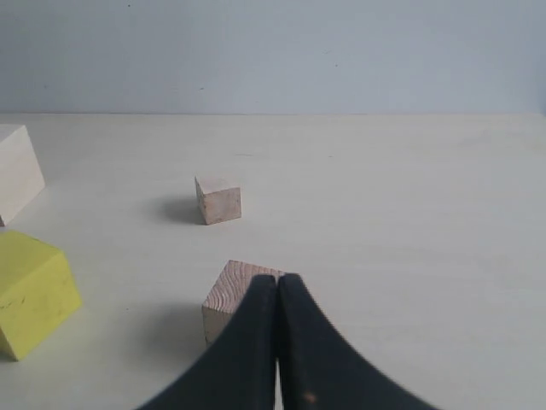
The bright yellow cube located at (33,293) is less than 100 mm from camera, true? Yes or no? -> No
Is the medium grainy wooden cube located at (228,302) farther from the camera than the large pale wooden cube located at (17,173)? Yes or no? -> No
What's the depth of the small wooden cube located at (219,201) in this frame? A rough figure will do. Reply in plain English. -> I'd say 425 mm.
